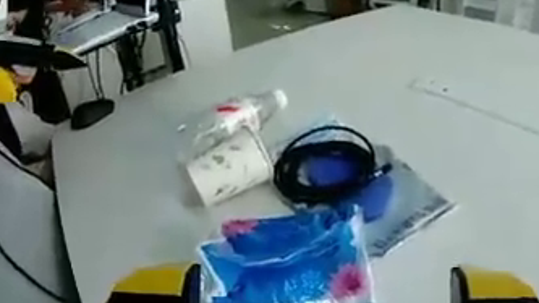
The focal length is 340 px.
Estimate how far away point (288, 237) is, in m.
0.284
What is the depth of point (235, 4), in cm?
472.9
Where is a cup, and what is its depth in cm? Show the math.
Location: (237, 164)
Edge pixels: (195, 184), (265, 149)
Span in the image = √((265 − 195)² + (184 − 149)²) = 78 px
Real span ≈ 8.1 cm
Distance from the camera = focal length × real span / span in the image = 340 × 8.1 / 78 = 35.3 cm
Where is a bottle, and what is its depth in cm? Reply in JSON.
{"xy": [230, 115], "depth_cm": 43.4}
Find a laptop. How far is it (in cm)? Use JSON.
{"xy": [115, 26], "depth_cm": 60.8}
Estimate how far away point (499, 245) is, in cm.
27.8
